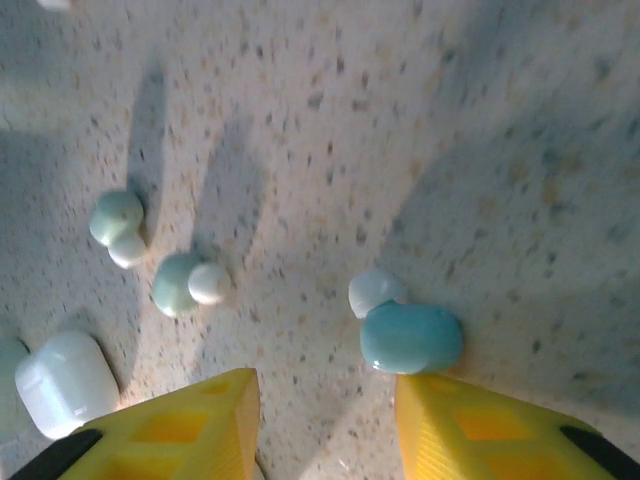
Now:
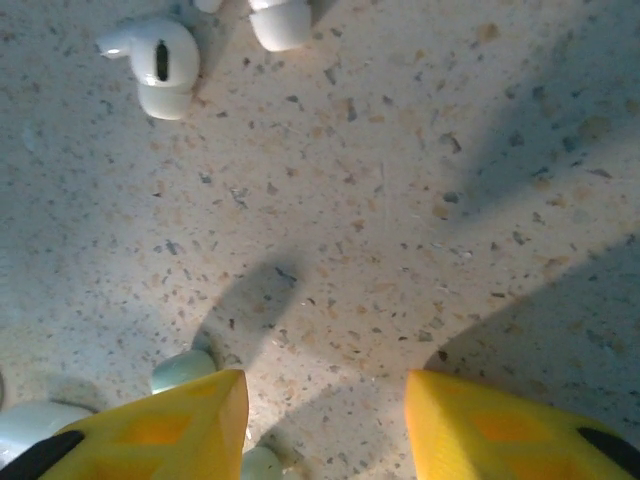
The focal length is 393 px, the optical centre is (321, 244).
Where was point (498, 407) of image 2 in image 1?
on the gripper
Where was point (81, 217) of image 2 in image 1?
[45, 148]
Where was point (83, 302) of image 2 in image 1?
[62, 227]
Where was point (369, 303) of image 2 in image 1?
[205, 52]
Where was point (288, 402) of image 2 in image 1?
[193, 197]
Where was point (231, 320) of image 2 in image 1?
[140, 151]
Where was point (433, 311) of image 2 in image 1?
[240, 20]
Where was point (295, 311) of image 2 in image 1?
[170, 104]
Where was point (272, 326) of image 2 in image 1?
[163, 132]
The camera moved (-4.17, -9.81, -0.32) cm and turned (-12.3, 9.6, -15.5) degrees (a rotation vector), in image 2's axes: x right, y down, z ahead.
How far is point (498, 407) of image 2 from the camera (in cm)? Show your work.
In image 1: it moves with the camera, so can't triangulate
Depth ≈ 7.1 cm
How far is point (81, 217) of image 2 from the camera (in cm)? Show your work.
In image 1: (45, 148)
Lens distortion: small
Corrected for the turn = (45, 148) rotated by (12.3, -9.6, 15.5) degrees = (-47, -75)
Shift in y = -75 - 217 = -292 px
Pixels from centre = -75 - 244 = -319 px
Depth = (focal length * move down - pixels from centre * move ahead) / shift = (393 * (-9.81) - (-319) * (-0.32)) / (-292) = (-3855.33 - 102.08) / (-292) = -3957.41 / (-292) = 13.6 cm
